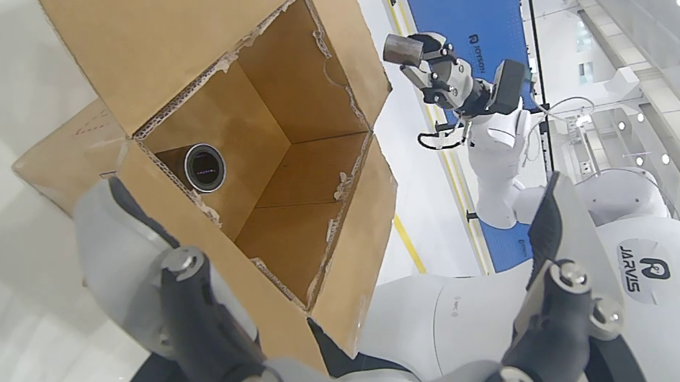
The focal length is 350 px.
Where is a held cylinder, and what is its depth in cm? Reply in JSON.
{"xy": [403, 47], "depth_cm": 46.5}
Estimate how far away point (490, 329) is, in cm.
52.8
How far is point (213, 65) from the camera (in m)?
0.27
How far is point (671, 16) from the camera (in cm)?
513.9
